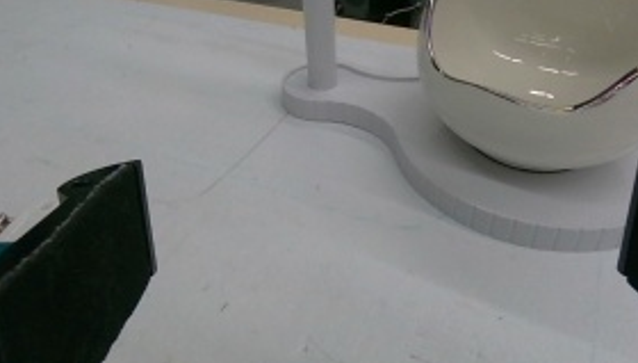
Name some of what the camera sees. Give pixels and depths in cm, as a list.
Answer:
- white egg-shaped bowl (561, 58): 28.2 cm

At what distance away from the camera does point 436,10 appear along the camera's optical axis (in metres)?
0.26

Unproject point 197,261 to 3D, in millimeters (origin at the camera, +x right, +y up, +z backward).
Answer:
(-59, -39, -245)

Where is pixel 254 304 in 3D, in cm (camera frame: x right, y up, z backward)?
(-2.8, -5.4, -22.4)

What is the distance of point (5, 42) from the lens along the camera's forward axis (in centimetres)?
46.4

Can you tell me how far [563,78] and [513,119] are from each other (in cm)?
8.9

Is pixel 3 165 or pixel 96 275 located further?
pixel 3 165

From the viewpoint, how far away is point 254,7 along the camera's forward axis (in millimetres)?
541

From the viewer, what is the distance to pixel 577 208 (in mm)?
238

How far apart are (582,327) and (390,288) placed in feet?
0.26

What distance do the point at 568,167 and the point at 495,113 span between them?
0.05 meters

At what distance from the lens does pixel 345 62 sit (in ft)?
1.29

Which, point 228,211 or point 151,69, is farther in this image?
point 151,69

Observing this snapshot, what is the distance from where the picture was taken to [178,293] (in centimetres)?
23.0

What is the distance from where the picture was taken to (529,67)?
0.938 ft

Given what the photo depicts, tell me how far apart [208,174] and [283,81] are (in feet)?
0.31

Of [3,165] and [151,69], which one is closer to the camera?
[3,165]

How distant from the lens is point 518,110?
21.2 centimetres
